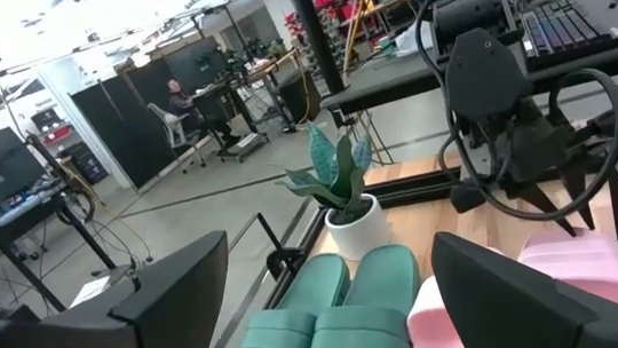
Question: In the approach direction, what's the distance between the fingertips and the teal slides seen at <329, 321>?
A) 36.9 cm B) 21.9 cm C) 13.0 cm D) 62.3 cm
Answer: B)

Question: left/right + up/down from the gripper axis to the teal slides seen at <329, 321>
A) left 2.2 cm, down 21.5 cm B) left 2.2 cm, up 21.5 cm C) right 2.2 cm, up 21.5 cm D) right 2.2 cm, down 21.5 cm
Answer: D)

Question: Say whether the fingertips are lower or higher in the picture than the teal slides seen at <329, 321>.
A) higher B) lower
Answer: A)

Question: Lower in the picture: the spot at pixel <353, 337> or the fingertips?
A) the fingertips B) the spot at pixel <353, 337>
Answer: B)

